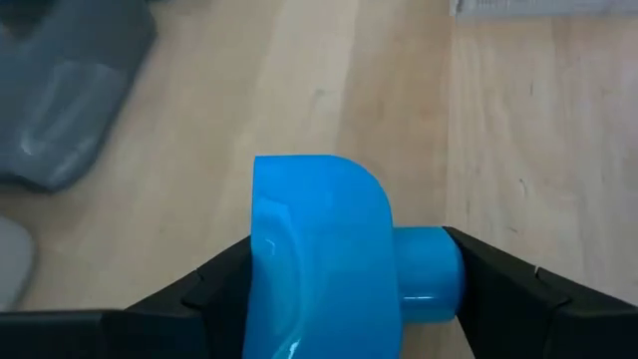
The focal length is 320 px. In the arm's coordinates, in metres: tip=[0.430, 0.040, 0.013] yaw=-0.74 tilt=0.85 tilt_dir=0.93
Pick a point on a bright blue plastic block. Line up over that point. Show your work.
Bright blue plastic block: pixel (329, 259)
Where the gripper would land: (351, 238)
Offset right in the picture ≈ -0.005 m
Offset up in the picture ≈ -0.014 m
Picture right, in the arm's axes = (cos(yaw), sin(yaw)) = (cos(-0.74), sin(-0.74)) = (0.738, -0.674)
Picture up, in the arm's axes = (-sin(yaw), cos(yaw)) = (0.674, 0.738)
Move = offset right · picture right + offset up · picture up = -0.005 · (0.738, -0.674) + (-0.014) · (0.674, 0.738) = (-0.013, -0.007) m
Target = tip + move = (0.430, 0.040) + (-0.013, -0.007) = (0.417, 0.033) m
Distance to move = √((-0.013)² + (-0.007)²) = 0.015 m
Lined up to begin with (within 0.02 m)? 0.015 < 0.02, so yes
